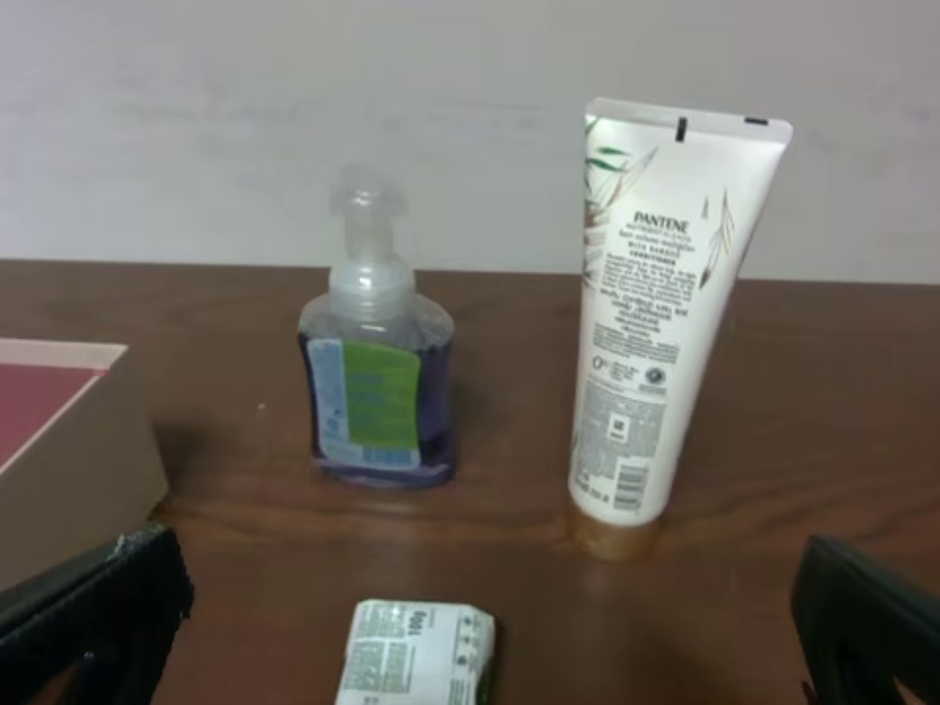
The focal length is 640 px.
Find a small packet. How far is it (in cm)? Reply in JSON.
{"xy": [422, 653], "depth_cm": 23.9}
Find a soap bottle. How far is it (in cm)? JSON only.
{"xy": [378, 373], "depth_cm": 31.2}
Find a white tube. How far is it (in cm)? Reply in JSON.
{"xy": [666, 316], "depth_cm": 25.2}
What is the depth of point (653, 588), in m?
0.30
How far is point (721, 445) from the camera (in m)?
0.40
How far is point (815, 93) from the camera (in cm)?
53.6
